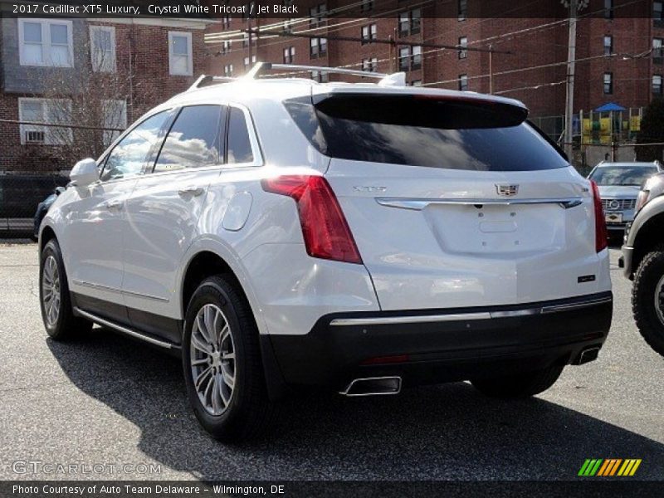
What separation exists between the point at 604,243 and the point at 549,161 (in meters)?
0.53

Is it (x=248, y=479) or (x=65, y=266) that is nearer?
(x=248, y=479)

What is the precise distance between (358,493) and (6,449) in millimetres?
1820

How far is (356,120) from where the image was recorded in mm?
3863

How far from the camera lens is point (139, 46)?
3148cm

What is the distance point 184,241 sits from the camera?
4.34 m

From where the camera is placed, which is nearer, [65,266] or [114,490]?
[114,490]

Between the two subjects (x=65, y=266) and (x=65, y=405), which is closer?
(x=65, y=405)

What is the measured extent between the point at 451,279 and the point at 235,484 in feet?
4.36

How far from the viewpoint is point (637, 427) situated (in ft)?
14.4

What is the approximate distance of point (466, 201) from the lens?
3699 mm

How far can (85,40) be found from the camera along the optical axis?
29.9 metres

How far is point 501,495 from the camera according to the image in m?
3.45

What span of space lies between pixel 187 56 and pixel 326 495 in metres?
31.2

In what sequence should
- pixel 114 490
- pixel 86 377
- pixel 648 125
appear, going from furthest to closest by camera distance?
pixel 648 125
pixel 86 377
pixel 114 490

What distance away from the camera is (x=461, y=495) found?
343 centimetres

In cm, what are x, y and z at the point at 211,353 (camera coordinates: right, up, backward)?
(-63, -55, -416)

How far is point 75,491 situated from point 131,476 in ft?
0.89

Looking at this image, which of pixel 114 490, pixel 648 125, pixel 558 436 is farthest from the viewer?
pixel 648 125

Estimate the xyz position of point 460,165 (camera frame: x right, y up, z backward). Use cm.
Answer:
(61, 40, -382)

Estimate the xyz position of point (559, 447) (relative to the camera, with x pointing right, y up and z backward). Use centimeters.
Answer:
(116, -101, -407)

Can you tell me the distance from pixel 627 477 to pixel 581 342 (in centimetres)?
67

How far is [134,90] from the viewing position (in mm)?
30906
